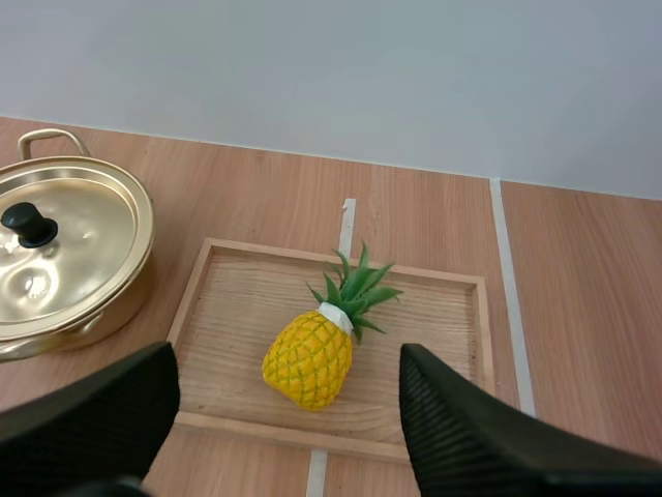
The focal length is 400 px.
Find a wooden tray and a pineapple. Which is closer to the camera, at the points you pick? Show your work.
Wooden tray: pixel (246, 290), depth ~ 36.1 cm
Pineapple: pixel (306, 362), depth ~ 27.2 cm
Compare the depths: 27.2 < 36.1
Closer: pineapple
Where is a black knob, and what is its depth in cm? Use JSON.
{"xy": [35, 230], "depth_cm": 28.8}
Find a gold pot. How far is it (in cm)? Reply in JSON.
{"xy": [77, 230], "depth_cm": 30.8}
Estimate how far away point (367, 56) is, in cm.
36.1
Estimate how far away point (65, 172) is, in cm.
34.3
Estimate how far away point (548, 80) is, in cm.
35.9
